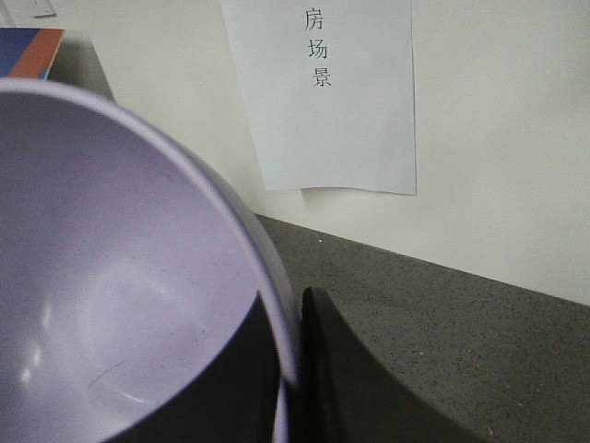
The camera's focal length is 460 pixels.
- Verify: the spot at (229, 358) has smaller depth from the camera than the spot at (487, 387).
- yes
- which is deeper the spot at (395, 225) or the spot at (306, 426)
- the spot at (395, 225)
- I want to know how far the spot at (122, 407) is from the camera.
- about 156 millimeters
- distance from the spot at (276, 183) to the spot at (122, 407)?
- about 493 millimeters
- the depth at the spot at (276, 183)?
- about 638 millimeters
